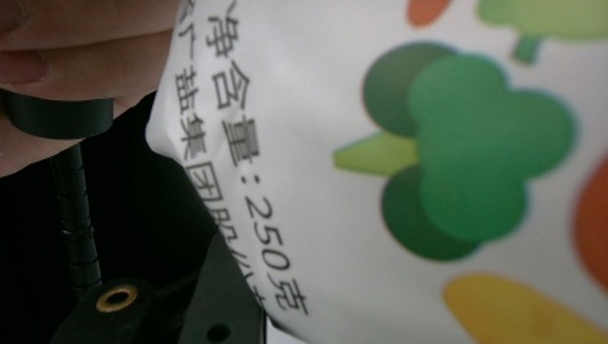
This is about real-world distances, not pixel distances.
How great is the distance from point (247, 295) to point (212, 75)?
0.051 metres

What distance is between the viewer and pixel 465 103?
44mm

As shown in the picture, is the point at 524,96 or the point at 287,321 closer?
the point at 524,96

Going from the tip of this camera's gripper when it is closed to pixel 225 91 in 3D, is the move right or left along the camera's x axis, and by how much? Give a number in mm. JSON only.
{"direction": "left", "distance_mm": 24}

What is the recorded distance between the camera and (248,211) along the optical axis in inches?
2.53

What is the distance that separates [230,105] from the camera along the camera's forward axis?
2.44 inches

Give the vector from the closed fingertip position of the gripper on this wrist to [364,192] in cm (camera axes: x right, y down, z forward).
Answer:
(0.1, -0.5, -6.0)

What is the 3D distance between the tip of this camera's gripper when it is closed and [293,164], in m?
0.057

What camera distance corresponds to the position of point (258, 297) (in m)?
0.071

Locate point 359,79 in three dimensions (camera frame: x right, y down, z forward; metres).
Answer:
(0.009, -0.015, 0.049)

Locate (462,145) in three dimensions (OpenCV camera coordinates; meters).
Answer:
(0.023, -0.004, 0.045)

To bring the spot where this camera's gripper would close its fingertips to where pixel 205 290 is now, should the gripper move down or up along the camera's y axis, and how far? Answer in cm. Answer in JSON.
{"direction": "down", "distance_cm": 2.0}

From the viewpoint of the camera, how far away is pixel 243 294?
74mm

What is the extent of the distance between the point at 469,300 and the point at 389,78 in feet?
0.122

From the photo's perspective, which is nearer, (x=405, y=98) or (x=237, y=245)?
(x=405, y=98)

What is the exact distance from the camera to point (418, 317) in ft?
0.174

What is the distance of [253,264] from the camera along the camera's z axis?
0.068 metres

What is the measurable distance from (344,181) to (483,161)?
0.021 m

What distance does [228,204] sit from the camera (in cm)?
6.6

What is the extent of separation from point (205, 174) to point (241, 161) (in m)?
0.010

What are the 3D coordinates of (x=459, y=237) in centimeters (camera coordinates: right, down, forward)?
(2.4, 1.0, 4.7)

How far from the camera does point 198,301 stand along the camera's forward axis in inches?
2.86

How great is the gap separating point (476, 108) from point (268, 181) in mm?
37

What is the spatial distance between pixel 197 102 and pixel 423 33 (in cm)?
4.6

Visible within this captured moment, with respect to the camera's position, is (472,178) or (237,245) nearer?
(472,178)
